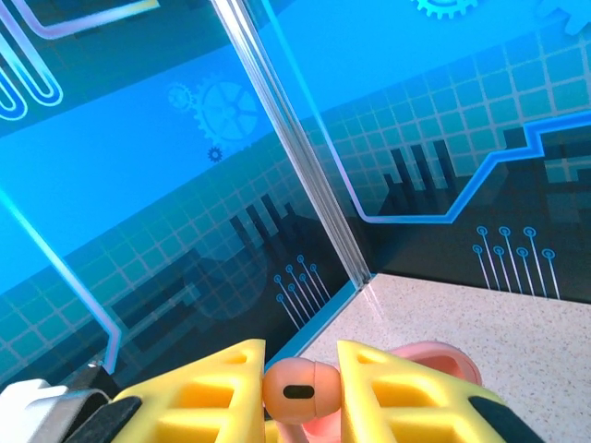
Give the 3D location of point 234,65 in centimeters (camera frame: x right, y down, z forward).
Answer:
(-12.8, -32.5, 73.5)

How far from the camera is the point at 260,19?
2.322ft

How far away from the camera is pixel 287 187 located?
813mm

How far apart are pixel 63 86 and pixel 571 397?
2.750 feet

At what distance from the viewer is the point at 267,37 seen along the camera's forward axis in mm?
722

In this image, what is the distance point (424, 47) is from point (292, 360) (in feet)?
1.80

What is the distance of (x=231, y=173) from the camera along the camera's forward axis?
28.89 inches

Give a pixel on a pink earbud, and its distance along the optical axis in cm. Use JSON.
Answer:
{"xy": [297, 392], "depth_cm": 7.8}

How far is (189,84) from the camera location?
0.68 m

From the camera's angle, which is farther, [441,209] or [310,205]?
[310,205]

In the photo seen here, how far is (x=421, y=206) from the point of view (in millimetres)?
678

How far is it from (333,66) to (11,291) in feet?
2.08

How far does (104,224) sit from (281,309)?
399 mm

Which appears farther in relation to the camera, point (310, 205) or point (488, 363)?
point (310, 205)

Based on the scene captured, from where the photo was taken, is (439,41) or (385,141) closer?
(439,41)

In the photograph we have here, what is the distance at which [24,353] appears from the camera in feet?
1.77

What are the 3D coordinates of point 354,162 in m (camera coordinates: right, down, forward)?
(0.118, -0.128, 0.742)

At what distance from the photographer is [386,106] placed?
615 mm
